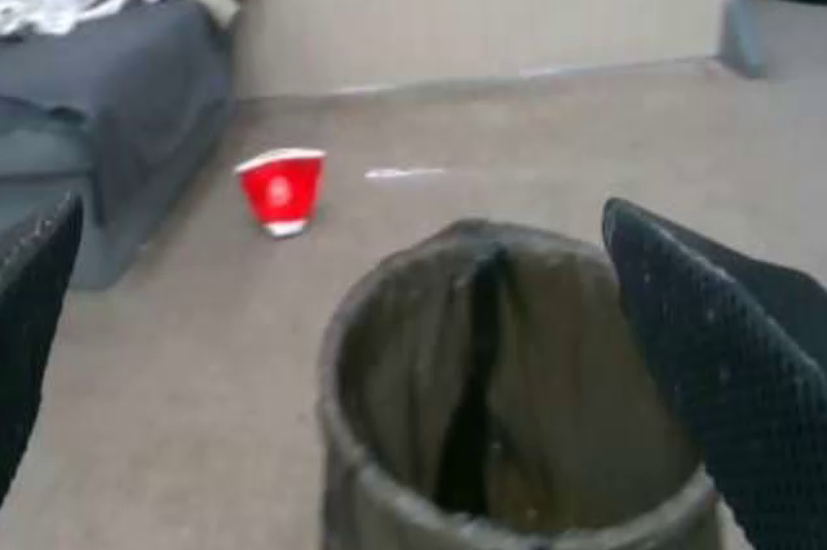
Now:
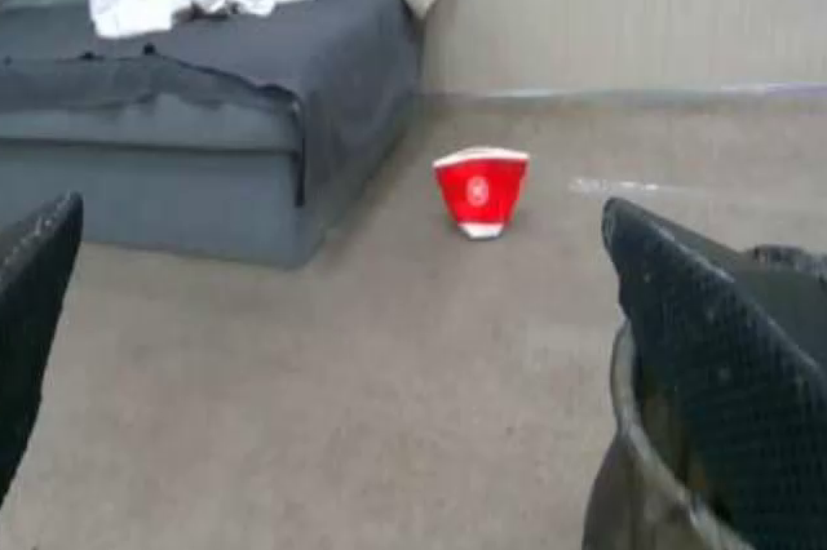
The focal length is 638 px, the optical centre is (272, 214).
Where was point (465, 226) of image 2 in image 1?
[270, 226]
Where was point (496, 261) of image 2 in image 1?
[298, 256]
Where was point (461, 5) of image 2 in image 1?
[268, 12]
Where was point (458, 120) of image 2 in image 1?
[271, 123]
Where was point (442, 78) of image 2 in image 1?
[254, 83]
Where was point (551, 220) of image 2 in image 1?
[348, 210]
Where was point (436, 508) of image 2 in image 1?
[229, 503]
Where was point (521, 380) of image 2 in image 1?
[314, 366]
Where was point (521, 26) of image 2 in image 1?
[323, 30]
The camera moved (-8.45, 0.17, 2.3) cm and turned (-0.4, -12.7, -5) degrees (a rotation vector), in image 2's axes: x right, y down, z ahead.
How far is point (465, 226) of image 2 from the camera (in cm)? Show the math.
Same point in image 1: (270, 226)
Lens distortion: small
With the camera's turn undone = (270, 226) rotated by (0.4, 12.7, 5) degrees = (413, 228)
Shift in x = 413 − 465 = -52 px
Pixels from centre = 413 − 272 = 141 px
Depth = (focal length × move right − pixels from centre × move ahead) ÷ shift = (638 × (-8.45) − 141 × 2.3) ÷ (-52) = (-5391.1 − 324.3) ÷ (-52) = -5715.4 ÷ (-52) = 109.9 cm
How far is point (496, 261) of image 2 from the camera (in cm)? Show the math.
Same point in image 1: (298, 256)
Lens distortion: small, but non-square pixels can throw off triangulation
Depth by eye ≈ 101.6 cm
